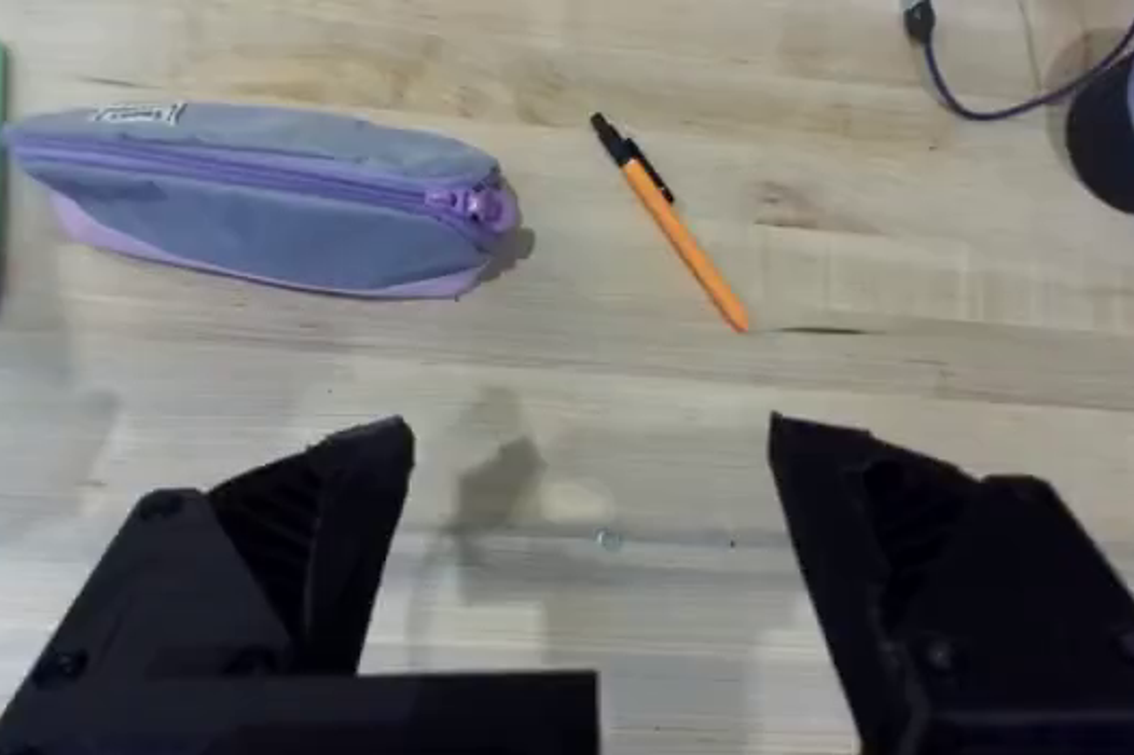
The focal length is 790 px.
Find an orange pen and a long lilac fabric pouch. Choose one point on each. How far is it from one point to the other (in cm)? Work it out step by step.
Orange pen: at (650, 186), depth ≈ 43.3 cm
Long lilac fabric pouch: at (289, 197), depth ≈ 33.4 cm
Gap across the image ≈ 16.3 cm
Depth gap = 43.3 - 33.4 = 9.9 cm
Straight-line distance = √(gap across the image² + depth gap²) = √(16.3² + 9.9²) = 19.1 cm
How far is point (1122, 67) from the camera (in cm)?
43.7
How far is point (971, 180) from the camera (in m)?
0.463
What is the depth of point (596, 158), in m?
0.441
